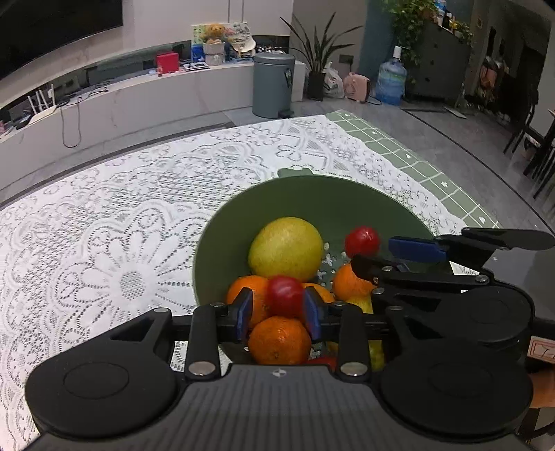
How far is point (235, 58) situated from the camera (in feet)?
4.759

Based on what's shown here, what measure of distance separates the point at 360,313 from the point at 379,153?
0.438 metres

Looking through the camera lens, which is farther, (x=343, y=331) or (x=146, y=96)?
(x=146, y=96)

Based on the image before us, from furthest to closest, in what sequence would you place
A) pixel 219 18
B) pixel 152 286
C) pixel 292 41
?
pixel 292 41, pixel 219 18, pixel 152 286

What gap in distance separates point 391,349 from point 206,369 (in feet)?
0.202

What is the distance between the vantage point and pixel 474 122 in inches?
92.34

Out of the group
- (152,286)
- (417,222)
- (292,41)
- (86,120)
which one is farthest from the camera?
(292,41)

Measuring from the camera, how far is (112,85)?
46.41 inches

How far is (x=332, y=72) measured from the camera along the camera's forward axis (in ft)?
5.778

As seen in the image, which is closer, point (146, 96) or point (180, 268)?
point (180, 268)

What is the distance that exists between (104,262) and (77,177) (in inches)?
9.37

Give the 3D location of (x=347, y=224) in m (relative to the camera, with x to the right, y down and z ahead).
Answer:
(0.070, -0.008, 0.260)

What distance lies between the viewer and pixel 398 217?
8.86 inches

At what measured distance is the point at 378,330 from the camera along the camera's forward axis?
3.54 inches

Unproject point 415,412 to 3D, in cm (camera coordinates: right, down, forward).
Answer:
(3.0, 3.9, 4.0)

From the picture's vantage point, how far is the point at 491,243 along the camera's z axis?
135 millimetres

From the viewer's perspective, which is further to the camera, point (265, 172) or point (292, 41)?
point (292, 41)

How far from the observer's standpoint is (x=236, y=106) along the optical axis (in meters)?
1.558

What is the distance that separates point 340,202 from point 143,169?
1.033 ft

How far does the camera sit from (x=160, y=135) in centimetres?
131.5

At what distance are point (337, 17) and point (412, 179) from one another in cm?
205.3

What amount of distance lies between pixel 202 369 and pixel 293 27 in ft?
7.013

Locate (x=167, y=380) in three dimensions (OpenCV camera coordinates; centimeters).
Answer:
(-2.7, 3.6, 5.2)
